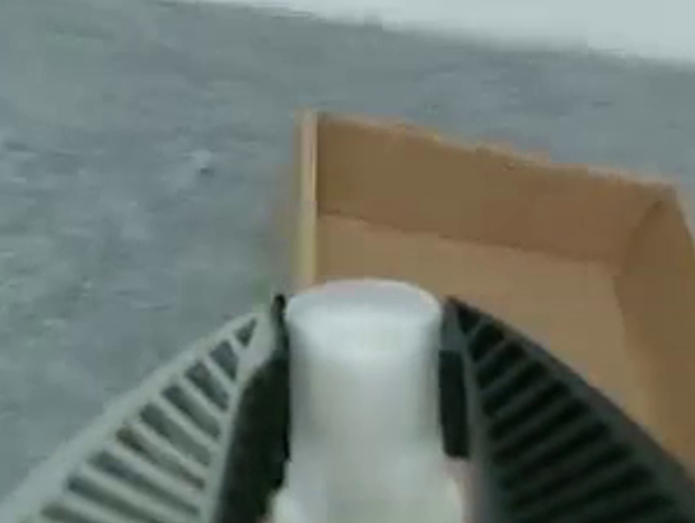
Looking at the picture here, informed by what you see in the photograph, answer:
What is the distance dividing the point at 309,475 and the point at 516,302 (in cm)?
35.9

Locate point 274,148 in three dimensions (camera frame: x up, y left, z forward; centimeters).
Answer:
(5.4, 3.5, 50.6)

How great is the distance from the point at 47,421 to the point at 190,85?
0.191 meters

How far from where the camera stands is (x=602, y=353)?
1.560 feet

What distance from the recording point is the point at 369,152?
1.529 feet

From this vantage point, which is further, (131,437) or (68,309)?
(68,309)

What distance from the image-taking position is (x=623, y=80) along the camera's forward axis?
61.3 centimetres

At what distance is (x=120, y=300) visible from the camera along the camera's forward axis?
1.418 ft

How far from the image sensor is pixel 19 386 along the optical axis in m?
0.400

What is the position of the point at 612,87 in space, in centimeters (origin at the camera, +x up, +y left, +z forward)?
(10.2, -15.6, 60.6)

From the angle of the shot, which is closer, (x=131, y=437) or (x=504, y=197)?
(x=131, y=437)

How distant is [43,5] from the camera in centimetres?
53.0

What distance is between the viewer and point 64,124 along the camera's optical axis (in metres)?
0.485

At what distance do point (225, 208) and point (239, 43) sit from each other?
0.115 m

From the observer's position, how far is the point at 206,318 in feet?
1.433

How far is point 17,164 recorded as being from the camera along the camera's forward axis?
18.29 inches

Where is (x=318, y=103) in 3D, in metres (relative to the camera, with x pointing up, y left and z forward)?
(0.081, 0.015, 0.537)

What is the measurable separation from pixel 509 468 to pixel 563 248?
0.413 meters

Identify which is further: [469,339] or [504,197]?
[504,197]

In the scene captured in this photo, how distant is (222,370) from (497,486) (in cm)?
3.6

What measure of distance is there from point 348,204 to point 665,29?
10.90 inches
